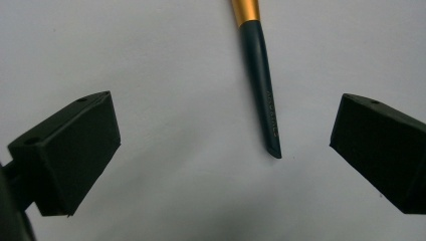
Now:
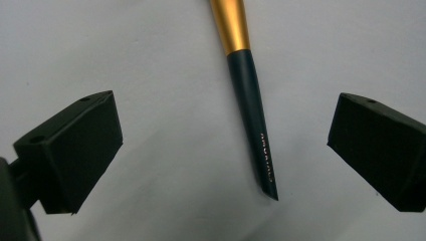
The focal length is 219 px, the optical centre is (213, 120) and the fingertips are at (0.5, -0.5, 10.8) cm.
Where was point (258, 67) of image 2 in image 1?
[267, 41]
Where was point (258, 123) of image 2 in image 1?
[265, 81]
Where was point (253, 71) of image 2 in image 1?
[263, 42]
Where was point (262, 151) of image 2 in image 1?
[268, 107]
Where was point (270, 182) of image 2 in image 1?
[274, 136]
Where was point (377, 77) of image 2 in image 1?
[370, 65]
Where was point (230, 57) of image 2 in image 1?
[242, 28]
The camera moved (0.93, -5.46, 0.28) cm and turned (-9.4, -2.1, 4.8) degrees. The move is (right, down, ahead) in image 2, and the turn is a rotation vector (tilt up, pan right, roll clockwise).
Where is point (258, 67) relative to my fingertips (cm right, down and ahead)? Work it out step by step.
In image 1: (267, 41)
Lens distortion: small
Without the rotation = (267, 41) rotated by (9.4, 2.1, -4.8) degrees = (271, -9)
Disparity in y = -9 - 67 = -76 px
Pixels from centre = -9 - 120 = -129 px
Depth = (focal length · move down - pixels from centre · move ahead) / disparity = (219 · (-5.46) - (-129) · 0.28) / (-76) = (-1195.74 - (-36.12)) / (-76) = -1159.62 / (-76) = 15.3 cm
Right of the camera = (x - centre x) · depth / focal length = (258 - 213) · 15.3 / 219 = 3.1 cm
Down from the camera = (y - centre y) · depth / focal length = (67 - 120) · 15.3 / 219 = -3.7 cm
Offset = (right, down, depth) - fingertips = (3.1, -3.7, 15.3) - (0.5, -0.5, 10.8) = (2.6, -3.2, 4.5) cm
Between the fingers? no
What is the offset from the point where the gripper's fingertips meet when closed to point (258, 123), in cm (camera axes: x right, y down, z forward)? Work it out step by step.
In image 1: (265, 81)
Lens distortion: small
Without the rotation = (265, 81) rotated by (9.4, 2.1, -4.8) degrees = (271, 37)
Disparity in y = 37 - 123 = -86 px
Pixels from centre = 37 - 120 = -83 px
Depth = (focal length · move down - pixels from centre · move ahead) / disparity = (219 · (-5.46) - (-83) · 0.28) / (-86) = (-1195.74 - (-23.24)) / (-86) = -1172.5 / (-86) = 13.6 cm
Right of the camera = (x - centre x) · depth / focal length = (258 - 213) · 13.6 / 219 = 2.8 cm
Down from the camera = (y - centre y) · depth / focal length = (123 - 120) · 13.6 / 219 = 0.2 cm
Offset = (right, down, depth) - fingertips = (2.8, 0.2, 13.6) - (0.5, -0.5, 10.8) = (2.3, 0.7, 2.8) cm
Between the fingers? no
